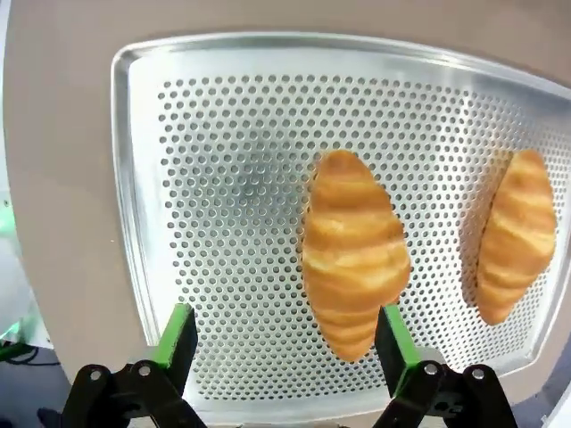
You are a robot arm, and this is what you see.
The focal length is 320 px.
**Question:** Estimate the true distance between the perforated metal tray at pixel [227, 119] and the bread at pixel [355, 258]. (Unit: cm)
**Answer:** approx 11.2 cm

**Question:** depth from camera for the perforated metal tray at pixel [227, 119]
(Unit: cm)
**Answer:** Around 18.9 cm.

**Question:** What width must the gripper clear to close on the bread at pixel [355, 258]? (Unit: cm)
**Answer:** About 6.2 cm, judging by the image.

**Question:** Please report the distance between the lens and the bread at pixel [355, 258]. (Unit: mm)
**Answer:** It's 175 mm away.

